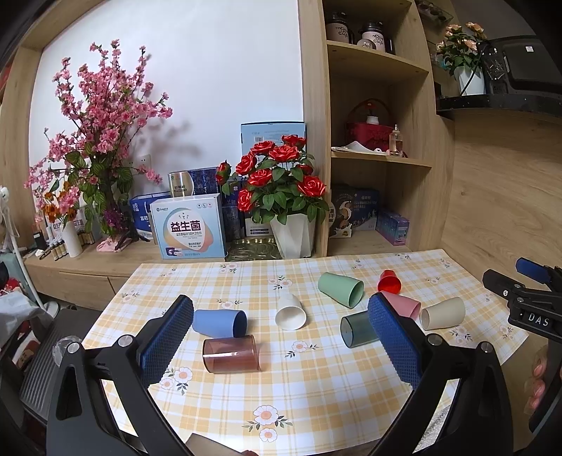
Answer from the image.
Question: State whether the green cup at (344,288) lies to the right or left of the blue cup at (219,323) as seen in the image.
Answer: Right

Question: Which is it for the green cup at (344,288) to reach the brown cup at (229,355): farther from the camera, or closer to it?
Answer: Closer

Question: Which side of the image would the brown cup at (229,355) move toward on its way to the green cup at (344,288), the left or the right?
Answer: Right

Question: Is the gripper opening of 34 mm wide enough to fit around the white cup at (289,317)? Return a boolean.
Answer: False

